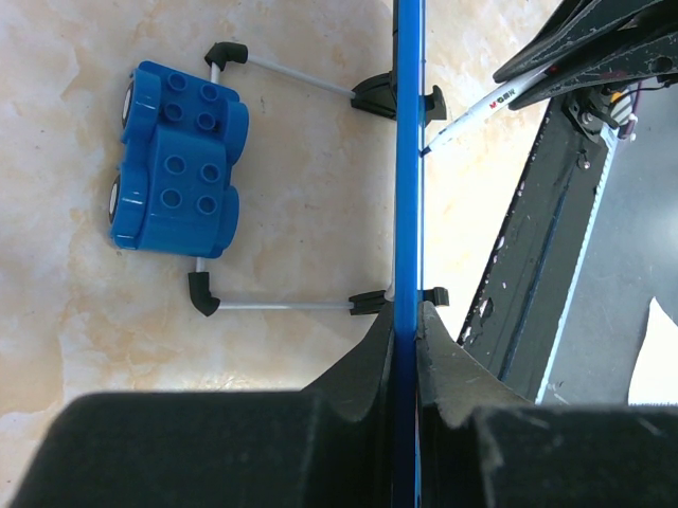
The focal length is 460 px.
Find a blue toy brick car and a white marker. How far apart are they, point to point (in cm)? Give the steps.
Blue toy brick car: pixel (186, 121), depth ≈ 23.2 cm
White marker: pixel (517, 85), depth ≈ 24.0 cm
Gap in the image plane ≈ 17.1 cm
Depth gap = 24.0 − 23.2 = 0.8 cm
Distance = √(gap in the image plane² + depth gap²) = √(17.1² + 0.8²) = 17.1 cm
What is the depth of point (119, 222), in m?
0.208
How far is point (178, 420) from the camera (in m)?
0.034
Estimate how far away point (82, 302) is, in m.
0.220
